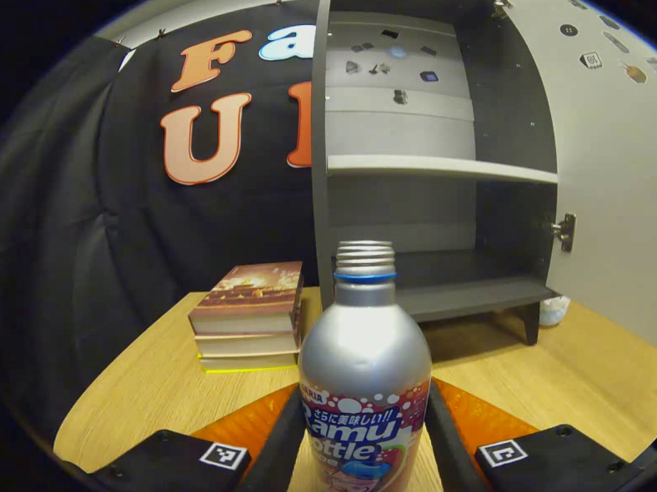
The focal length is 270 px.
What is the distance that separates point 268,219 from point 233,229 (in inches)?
4.54

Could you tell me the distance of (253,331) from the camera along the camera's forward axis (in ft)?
1.227

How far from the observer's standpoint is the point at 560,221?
0.914 feet

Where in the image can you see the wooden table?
(580,370)

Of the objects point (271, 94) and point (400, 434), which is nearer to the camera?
point (400, 434)

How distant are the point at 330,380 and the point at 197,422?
0.329 metres

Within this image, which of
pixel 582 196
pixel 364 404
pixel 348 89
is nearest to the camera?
pixel 364 404

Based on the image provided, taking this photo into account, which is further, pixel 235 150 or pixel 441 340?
pixel 235 150

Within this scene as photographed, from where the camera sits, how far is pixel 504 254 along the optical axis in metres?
0.447

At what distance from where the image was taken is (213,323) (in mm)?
370

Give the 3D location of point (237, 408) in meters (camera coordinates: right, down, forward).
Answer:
(-0.140, 0.256, 0.298)

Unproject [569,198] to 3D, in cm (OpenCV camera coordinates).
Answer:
(33.3, -8.8, 25.7)

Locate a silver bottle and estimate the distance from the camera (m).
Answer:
(363, 354), 0.094 m

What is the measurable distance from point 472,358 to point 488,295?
135mm

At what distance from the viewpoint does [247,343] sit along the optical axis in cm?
38.0

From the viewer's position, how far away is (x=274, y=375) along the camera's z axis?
37.7 centimetres

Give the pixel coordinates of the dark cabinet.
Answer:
[443, 171]

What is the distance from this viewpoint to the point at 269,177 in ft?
2.372

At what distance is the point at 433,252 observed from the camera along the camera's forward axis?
53.7cm

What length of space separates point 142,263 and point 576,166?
3.763 ft
